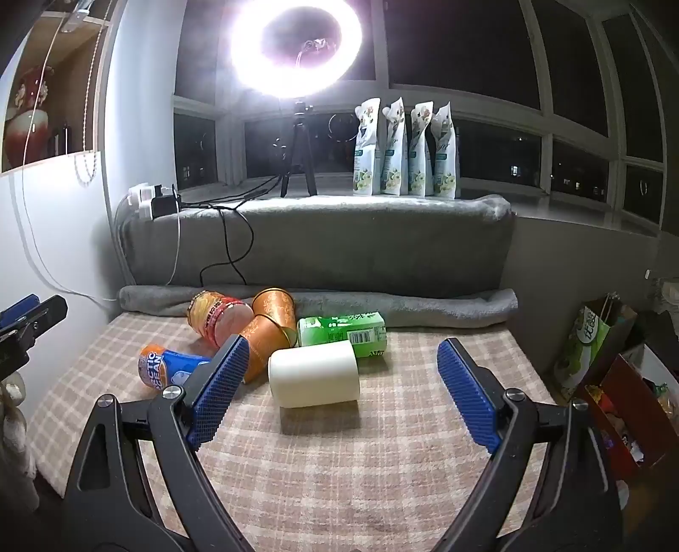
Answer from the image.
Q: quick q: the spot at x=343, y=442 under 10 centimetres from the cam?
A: Nope
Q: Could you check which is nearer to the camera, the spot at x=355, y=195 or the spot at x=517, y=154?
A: spot at x=355, y=195
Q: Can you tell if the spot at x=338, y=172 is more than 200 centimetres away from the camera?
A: Nope
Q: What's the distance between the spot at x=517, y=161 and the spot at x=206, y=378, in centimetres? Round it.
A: 145
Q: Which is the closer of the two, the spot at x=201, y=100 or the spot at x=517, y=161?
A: spot at x=201, y=100
